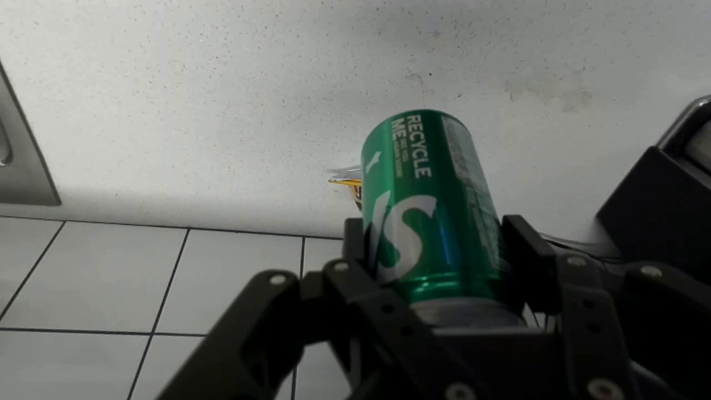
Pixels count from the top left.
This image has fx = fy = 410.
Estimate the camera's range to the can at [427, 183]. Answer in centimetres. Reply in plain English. About 15.3 centimeters from the camera.
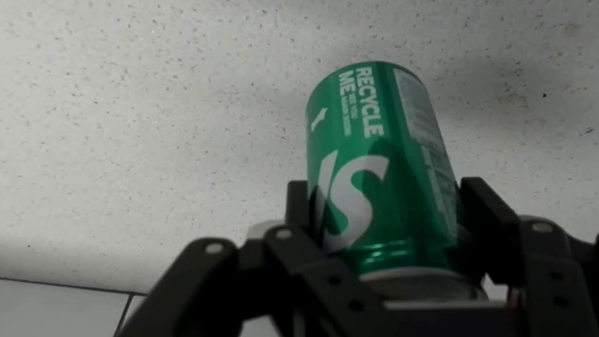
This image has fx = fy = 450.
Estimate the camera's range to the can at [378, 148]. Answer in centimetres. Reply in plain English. About 15.2 centimeters from the camera.
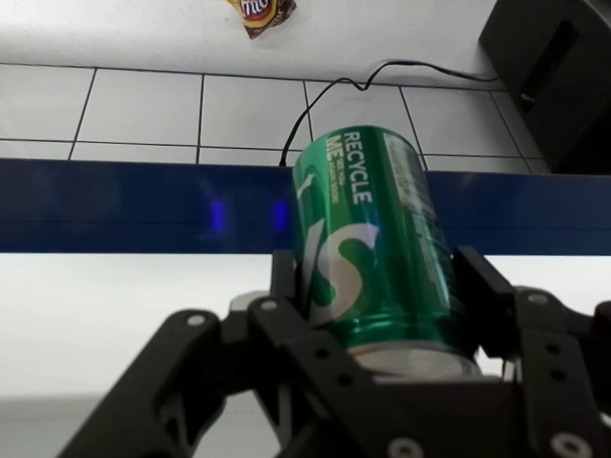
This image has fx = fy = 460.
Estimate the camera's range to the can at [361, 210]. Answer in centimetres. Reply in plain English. About 15.5 centimeters from the camera.
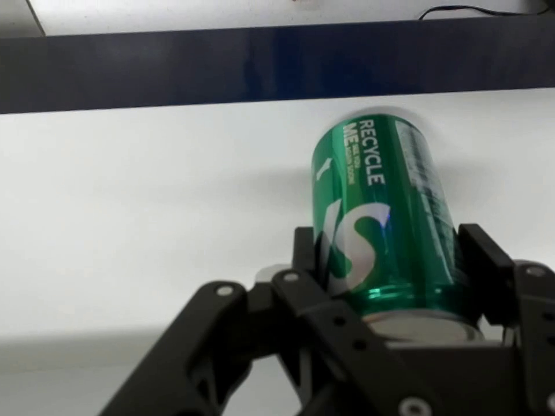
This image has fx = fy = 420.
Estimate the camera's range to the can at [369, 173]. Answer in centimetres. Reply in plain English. About 15.8 centimeters from the camera.
